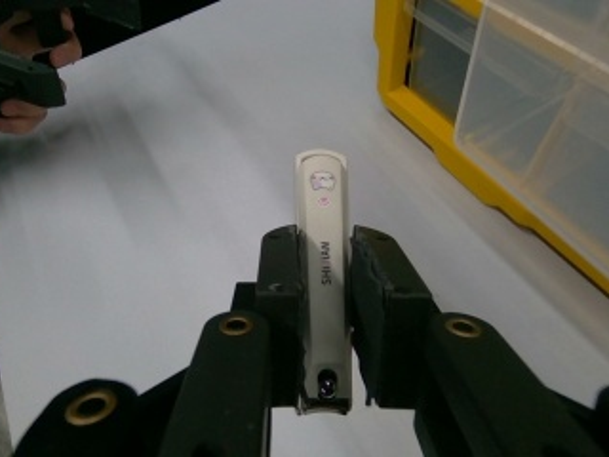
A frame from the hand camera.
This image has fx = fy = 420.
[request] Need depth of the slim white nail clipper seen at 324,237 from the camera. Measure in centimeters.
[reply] 9.2 cm
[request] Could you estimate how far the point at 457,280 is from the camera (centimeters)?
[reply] 26.0 cm
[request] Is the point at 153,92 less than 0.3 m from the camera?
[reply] No
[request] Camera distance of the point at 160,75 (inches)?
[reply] 15.7 in
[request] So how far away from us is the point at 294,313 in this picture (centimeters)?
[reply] 7.0 cm
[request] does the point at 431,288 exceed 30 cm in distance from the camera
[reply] No
